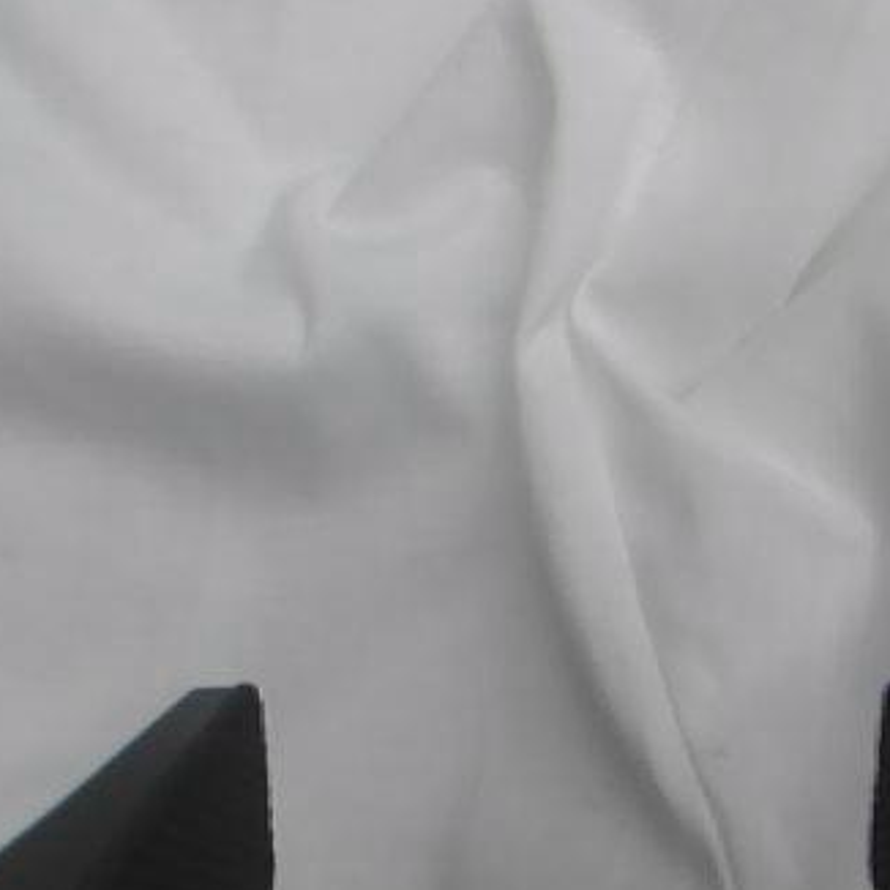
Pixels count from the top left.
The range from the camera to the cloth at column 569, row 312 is 0.216m.
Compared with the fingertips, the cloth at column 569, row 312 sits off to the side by 0.002m right.
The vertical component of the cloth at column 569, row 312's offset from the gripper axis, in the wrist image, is 0.014m up.
